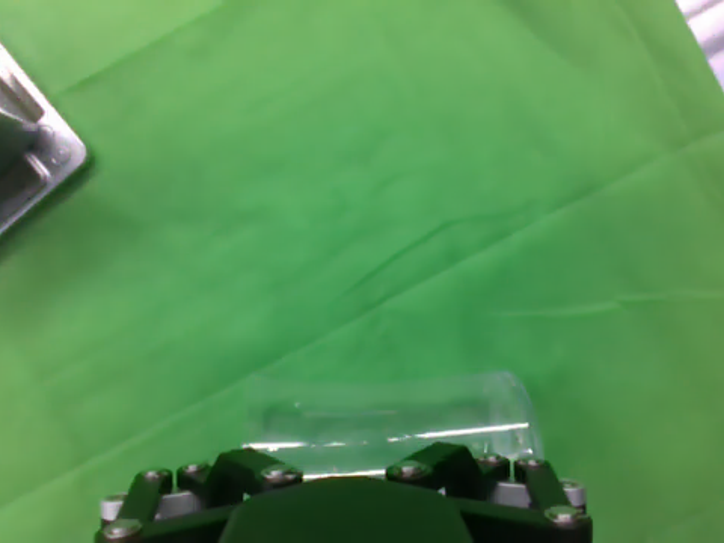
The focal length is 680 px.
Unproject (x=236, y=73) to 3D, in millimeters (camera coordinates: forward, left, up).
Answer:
(351, 65, 103)

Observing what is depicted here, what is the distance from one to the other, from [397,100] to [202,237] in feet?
0.41

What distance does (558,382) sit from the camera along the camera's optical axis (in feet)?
1.19

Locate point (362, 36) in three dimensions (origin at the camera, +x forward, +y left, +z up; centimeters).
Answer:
(35.0, 0.0, 12.0)

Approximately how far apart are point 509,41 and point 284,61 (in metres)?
0.12

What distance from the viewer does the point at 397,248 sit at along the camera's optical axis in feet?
1.18

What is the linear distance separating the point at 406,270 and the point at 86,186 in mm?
173

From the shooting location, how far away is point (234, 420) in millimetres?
366

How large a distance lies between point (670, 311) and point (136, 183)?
0.942 ft

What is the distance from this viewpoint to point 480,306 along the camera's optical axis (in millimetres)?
361

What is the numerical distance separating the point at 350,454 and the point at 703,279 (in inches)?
8.13

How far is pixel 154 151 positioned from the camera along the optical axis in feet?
1.16

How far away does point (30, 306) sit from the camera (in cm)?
36.1

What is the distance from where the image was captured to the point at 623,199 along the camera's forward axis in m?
0.35

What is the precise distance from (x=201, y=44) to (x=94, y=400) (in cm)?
19.6

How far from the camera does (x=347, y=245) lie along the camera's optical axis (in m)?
0.36

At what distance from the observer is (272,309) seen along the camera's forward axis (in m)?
0.36

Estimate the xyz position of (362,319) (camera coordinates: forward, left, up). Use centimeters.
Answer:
(36.2, 0.0, -2.5)
